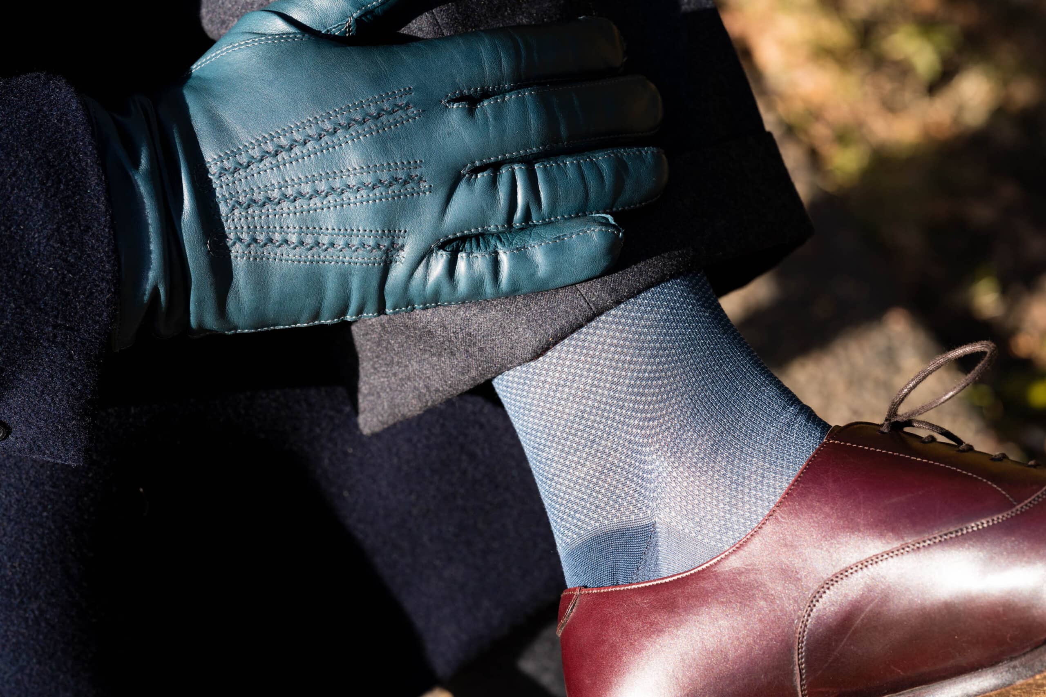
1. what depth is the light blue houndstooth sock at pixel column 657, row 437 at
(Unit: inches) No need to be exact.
I'd say 18 inches.
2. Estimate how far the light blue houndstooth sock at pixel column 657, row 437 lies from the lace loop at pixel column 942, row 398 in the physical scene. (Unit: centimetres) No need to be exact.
Looks like 11 centimetres.
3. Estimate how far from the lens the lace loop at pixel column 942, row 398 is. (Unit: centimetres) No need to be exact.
42 centimetres.
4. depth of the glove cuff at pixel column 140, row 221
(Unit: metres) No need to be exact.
0.40 metres from the camera.
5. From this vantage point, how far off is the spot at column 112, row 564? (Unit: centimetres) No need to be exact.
Around 46 centimetres.
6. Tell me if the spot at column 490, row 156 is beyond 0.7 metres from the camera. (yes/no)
No.
